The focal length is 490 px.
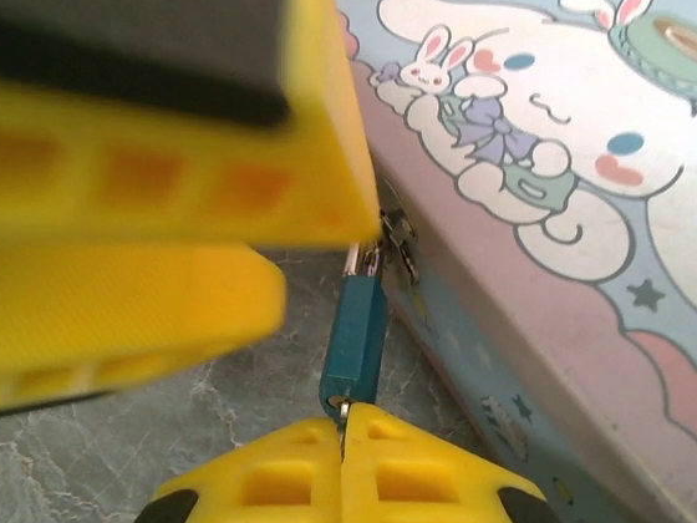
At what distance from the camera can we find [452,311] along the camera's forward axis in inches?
4.37

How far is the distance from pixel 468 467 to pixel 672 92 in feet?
0.315

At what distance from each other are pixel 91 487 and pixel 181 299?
0.324 ft

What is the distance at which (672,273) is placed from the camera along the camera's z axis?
86 mm

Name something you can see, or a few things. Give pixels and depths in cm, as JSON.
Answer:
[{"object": "key", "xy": [342, 412], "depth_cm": 9.1}, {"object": "padlock", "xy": [356, 330], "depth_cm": 10.3}]

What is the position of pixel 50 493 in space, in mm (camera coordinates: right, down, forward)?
(-90, 70, 146)

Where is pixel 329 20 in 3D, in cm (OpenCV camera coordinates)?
(-0.2, -2.6, 5.2)

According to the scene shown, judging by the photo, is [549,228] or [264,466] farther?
[549,228]

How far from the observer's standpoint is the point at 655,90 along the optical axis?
0.360ft

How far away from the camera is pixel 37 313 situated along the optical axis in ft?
0.230

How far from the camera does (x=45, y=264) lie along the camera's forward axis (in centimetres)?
7.4

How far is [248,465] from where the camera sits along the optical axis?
2.83 inches

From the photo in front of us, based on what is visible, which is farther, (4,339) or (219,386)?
(219,386)

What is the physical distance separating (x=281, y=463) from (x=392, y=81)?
0.091 meters

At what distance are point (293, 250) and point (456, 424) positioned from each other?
0.085 meters

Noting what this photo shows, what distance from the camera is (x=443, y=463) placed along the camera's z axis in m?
0.072

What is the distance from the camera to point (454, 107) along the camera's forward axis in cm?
11.3

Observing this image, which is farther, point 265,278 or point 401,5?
point 401,5
